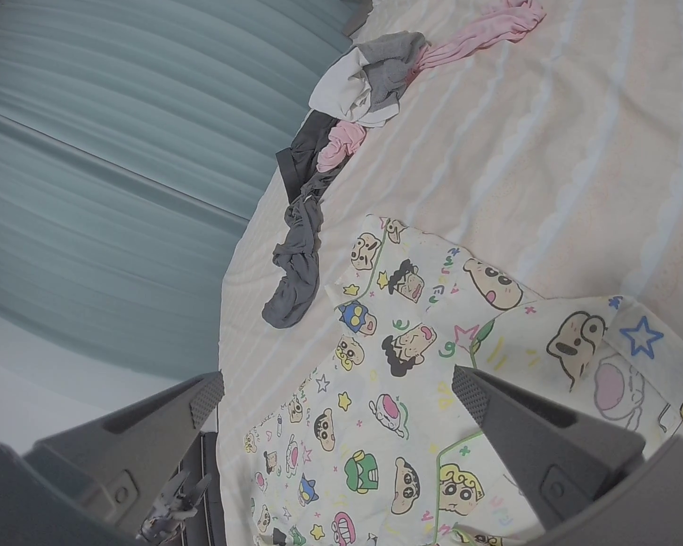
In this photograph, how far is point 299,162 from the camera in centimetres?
50.0

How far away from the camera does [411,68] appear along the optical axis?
340 millimetres

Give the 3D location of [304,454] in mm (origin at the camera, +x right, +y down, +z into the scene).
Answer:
(-49, 256, 296)

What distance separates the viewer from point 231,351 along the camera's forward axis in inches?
29.74

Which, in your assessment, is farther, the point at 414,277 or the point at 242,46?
the point at 242,46

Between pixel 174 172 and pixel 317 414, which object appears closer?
pixel 317 414

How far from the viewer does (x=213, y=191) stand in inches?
49.80

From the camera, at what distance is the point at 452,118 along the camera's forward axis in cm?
26.5

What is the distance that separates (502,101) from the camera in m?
0.203

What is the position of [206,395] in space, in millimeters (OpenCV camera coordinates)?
(-49, 46, 78)

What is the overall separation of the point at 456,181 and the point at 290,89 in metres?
1.356

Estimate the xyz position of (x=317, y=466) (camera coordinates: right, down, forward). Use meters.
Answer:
(-0.028, 0.251, 0.270)

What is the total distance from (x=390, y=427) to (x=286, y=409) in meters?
0.213

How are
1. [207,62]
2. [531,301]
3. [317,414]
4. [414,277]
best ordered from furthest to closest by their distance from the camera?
1. [207,62]
2. [317,414]
3. [414,277]
4. [531,301]

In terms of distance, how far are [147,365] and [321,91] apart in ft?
7.652

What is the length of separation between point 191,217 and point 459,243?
1.520 m

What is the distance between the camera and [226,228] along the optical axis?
1.412 metres

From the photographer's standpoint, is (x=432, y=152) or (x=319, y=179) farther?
(x=319, y=179)

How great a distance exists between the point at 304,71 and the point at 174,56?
733 mm

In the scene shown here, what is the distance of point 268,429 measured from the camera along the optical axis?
0.400 m

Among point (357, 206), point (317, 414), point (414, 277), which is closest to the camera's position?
point (414, 277)

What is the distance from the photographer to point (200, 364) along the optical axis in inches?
74.71

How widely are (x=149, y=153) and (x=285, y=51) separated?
0.954 metres
